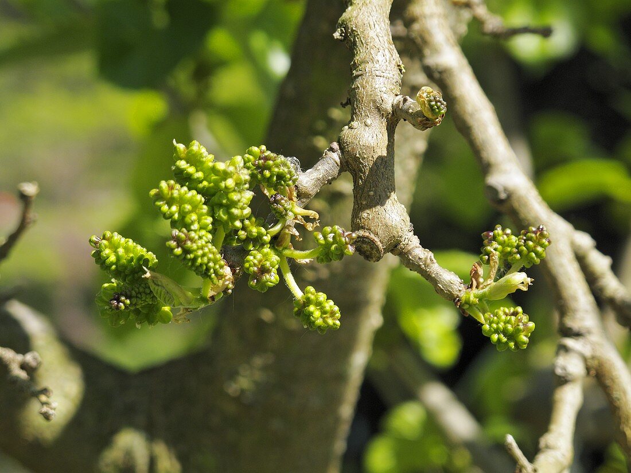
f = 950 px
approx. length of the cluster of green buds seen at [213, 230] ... 5 cm.
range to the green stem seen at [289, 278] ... 20 cm.
